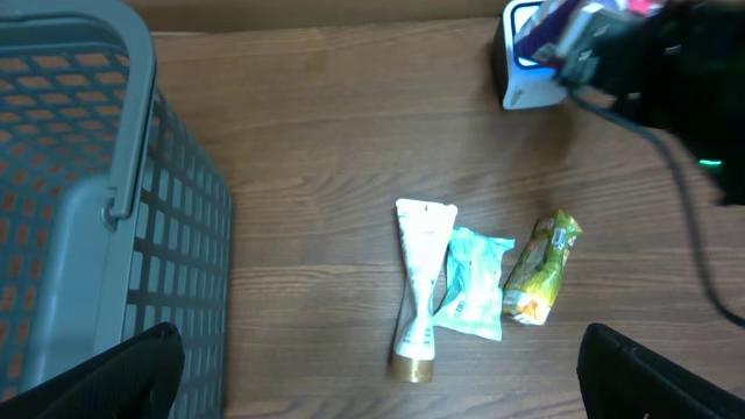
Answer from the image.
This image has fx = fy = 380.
(1) Estimate how much forward motion is left before the fingertips come level with the yellow-green packet. A rough figure will do.
Solution: Roughly 273 mm.
(2) Estimate how much forward motion is left before the fingertips come level with the basket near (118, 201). A rough figure will do.
Solution: Roughly 133 mm.
(3) Do we move right or left to line up with the yellow-green packet?
Solution: Right, that's it.
(4) The basket, relative to the gripper: left side or right side?
Solution: Left!
